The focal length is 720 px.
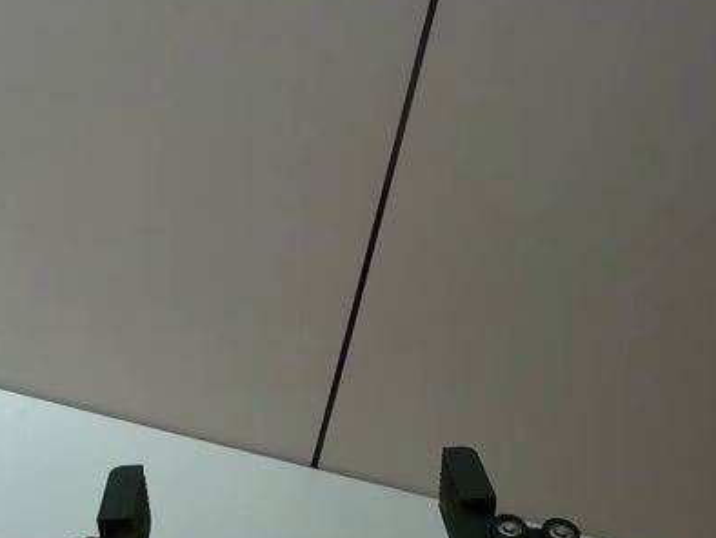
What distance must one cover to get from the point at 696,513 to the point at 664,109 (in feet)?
0.89

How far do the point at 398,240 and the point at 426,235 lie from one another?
0.02m

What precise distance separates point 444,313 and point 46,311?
0.27 metres

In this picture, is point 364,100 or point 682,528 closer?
point 364,100

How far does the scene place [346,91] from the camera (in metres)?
0.40

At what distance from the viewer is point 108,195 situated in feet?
1.43

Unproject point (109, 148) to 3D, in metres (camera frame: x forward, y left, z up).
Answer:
(0.423, 0.151, 0.074)

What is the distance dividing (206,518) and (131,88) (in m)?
0.26

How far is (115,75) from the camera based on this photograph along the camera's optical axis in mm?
407

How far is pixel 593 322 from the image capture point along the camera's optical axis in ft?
1.47

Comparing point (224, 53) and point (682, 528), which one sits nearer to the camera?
point (224, 53)

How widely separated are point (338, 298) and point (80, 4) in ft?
0.76

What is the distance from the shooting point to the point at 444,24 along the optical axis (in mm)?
388

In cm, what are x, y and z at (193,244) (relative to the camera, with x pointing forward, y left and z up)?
(44.4, 10.4, 1.6)

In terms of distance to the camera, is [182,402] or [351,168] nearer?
[351,168]

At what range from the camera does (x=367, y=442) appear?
0.49 m

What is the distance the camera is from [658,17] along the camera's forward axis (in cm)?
38.0

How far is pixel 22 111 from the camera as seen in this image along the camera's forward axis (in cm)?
41.8

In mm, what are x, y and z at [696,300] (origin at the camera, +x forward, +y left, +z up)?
(436, -195, -18)

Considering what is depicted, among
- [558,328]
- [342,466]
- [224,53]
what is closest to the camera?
[224,53]

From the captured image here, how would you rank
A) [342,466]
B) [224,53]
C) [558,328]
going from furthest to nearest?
1. [342,466]
2. [558,328]
3. [224,53]

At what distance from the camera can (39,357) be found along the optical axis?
481 millimetres

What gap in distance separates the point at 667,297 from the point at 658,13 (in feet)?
0.52
